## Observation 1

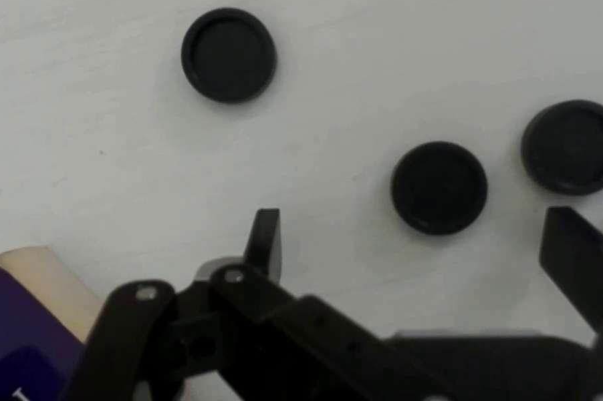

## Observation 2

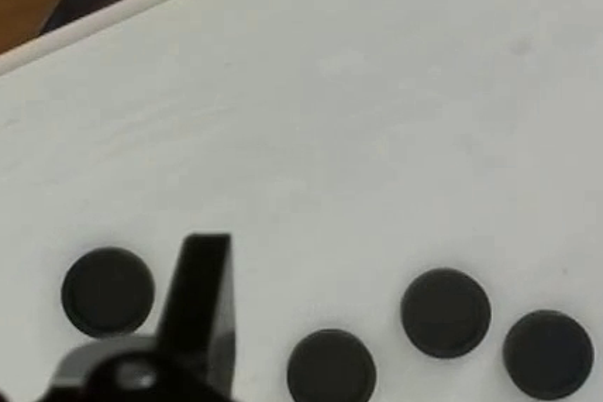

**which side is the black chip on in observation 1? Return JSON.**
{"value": "right"}

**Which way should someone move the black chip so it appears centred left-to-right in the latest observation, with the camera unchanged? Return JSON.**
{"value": "left"}

